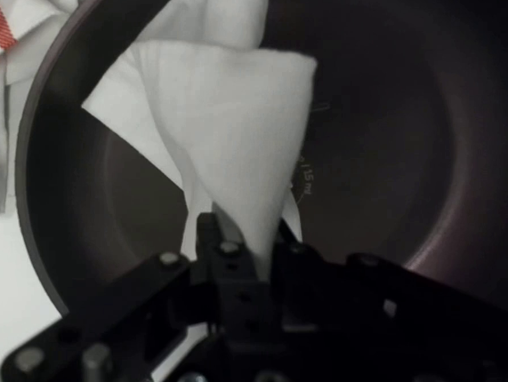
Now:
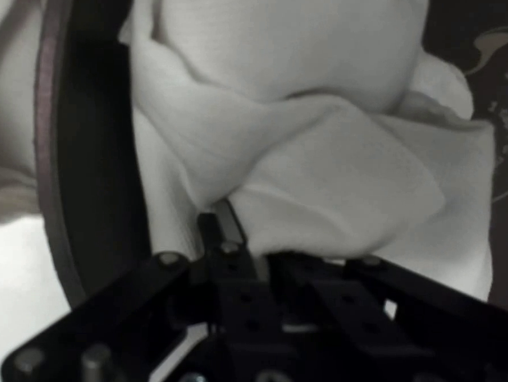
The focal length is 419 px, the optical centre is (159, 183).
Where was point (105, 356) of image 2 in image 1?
on the gripper
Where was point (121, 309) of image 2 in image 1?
on the gripper
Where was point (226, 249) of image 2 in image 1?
on the gripper
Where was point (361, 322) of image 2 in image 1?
on the gripper
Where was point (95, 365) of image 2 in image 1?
on the gripper
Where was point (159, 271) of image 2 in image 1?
on the gripper
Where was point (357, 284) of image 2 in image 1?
on the gripper
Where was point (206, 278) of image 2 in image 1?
on the gripper
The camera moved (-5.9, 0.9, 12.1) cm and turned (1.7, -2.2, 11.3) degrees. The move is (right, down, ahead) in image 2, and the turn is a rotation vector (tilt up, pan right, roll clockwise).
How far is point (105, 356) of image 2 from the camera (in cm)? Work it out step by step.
Match in image 1: it moves with the camera, so can't triangulate
Depth ≈ 8.6 cm
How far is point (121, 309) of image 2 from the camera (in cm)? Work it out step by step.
Match in image 1: it moves with the camera, so can't triangulate
Depth ≈ 9.9 cm
